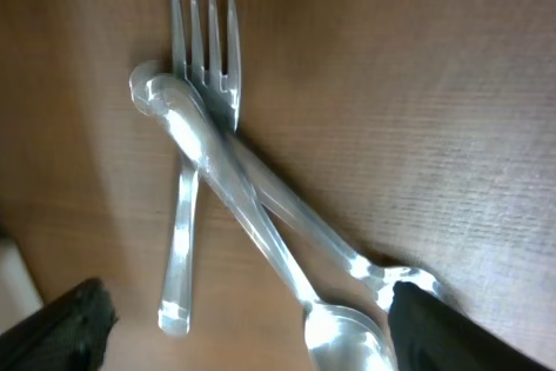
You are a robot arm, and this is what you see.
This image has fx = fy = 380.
To push the spoon at pixel [346, 340] away from the gripper, which side of it should your hand go on, left or right, as seen from the camera?
Options: left | right
Answer: left
A speaker who always confuses left and right asks for 'the left one' of the fork at pixel [218, 86] and the spoon at pixel [346, 340] in this picture. Which do they actually want, the spoon at pixel [346, 340] or the fork at pixel [218, 86]?
Options: the fork | the spoon
Answer: the spoon
